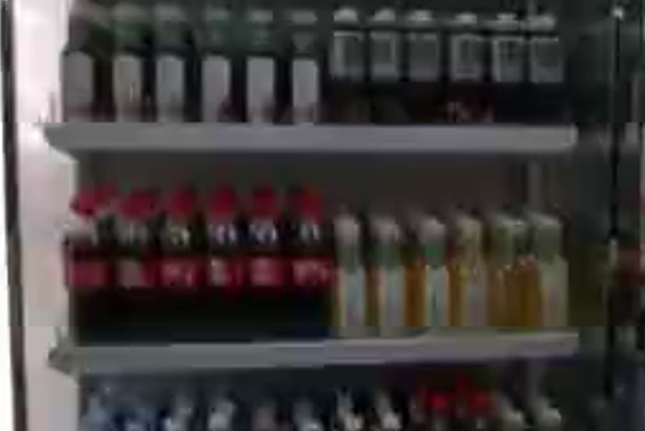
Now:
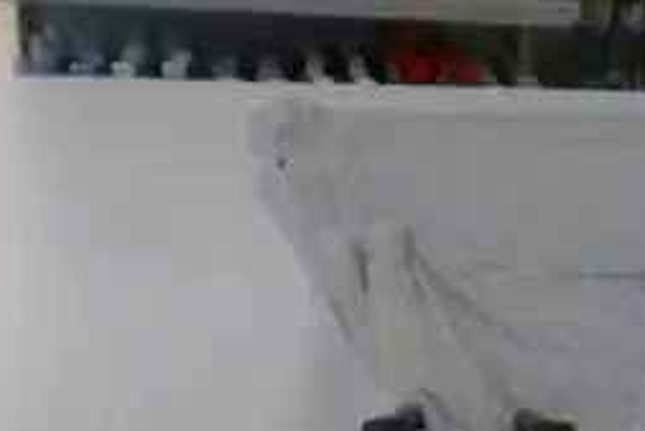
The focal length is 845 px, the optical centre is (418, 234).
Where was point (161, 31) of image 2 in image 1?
[206, 384]
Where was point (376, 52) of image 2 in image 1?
[399, 389]
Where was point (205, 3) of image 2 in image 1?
[247, 363]
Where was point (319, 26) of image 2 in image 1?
[348, 371]
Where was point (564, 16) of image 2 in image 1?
[565, 346]
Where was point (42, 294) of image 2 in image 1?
out of view
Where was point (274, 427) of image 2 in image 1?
out of view
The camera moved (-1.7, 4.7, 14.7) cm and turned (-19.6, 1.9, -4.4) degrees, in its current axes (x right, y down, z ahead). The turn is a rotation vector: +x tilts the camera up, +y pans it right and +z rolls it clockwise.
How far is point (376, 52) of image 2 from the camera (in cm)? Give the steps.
Match in image 1: (399, 389)
Lens distortion: small
Without the rotation = (399, 389) rotated by (19.6, -1.9, 4.4) degrees = (370, 94)
Shift in y = 94 − 52 = 42 px
Pixels from centre = 94 − 234 = -140 px
Depth = (focal length × move down − pixels from centre × move ahead) ÷ shift = (845 × 4.7 − (-140) × 14.7) ÷ 42 = (3971.5 − (-2058)) ÷ 42 = 6029.5 ÷ 42 = 143.6 cm
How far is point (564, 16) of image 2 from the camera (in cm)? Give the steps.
Match in image 1: (565, 346)
Lens distortion: small
Without the rotation = (565, 346) rotated by (19.6, -1.9, 4.4) degrees = (540, 64)
Shift in y = 64 − 16 = 48 px
Pixels from centre = 64 − 234 = -170 px
Depth = (focal length × move down − pixels from centre × move ahead) ÷ shift = (845 × 4.7 − (-170) × 14.7) ÷ 48 = (3971.5 − (-2499)) ÷ 48 = 6470.5 ÷ 48 = 134.8 cm
